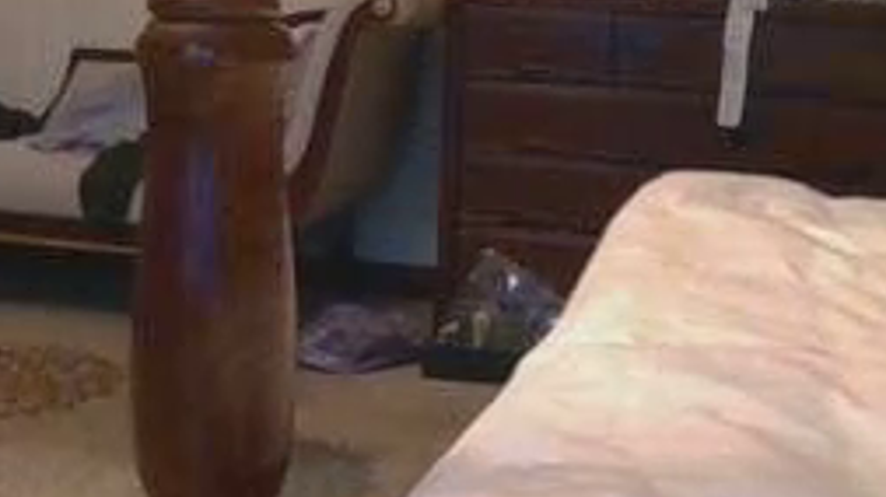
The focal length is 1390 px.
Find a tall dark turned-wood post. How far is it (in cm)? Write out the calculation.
Position in the image: (215, 288)
Endpoints: (145, 33), (285, 33)
Apparent span = 285 - 145 = 140 px
Physical span: about 7.7 cm
Depth = focal length * physical span / apparent span = 1390 * 7.7 / 140 = 76.5 cm
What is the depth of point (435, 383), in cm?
311.6
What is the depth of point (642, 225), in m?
1.50
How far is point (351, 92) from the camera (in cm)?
319.1
